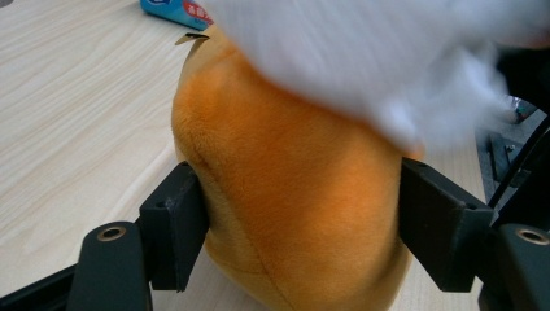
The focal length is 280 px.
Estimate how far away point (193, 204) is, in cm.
8.0
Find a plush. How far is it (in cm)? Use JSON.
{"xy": [295, 165], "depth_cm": 7.2}
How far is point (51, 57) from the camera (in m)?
0.250
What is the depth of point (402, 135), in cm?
7.4
